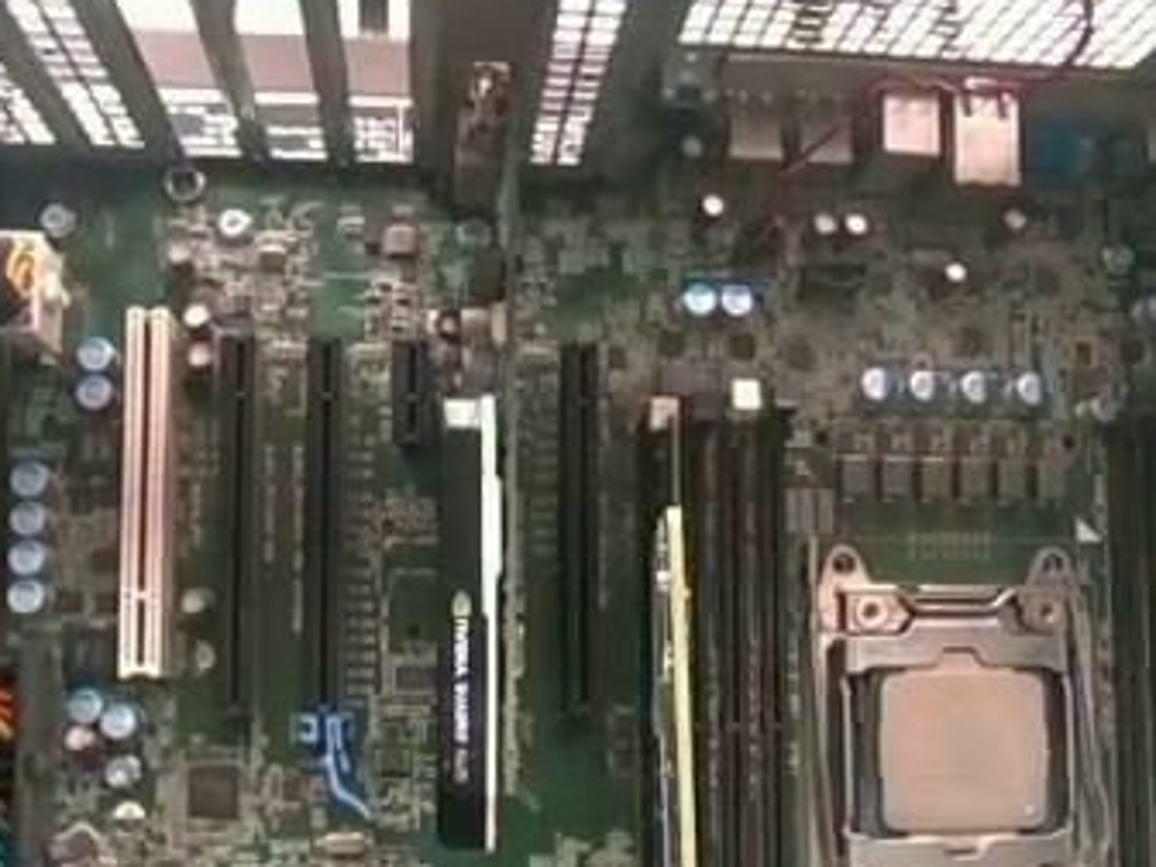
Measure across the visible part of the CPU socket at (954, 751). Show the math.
Real span ≈ 7.3 cm
Endpoints: (813, 751), (1095, 751)
Span in pixels = 1095 - 813 = 282 px
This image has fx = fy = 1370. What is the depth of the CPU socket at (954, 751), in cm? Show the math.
Depth = focal length * real span / span in pixels = 1370 * 7.3 / 282 = 35.5 cm
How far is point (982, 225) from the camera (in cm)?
35.6
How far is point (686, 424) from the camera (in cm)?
33.3
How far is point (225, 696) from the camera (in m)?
0.315
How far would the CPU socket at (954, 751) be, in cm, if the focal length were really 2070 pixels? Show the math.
Depth = focal length * real span / span in pixels = 2070 * 7.3 / 282 = 53.6 cm
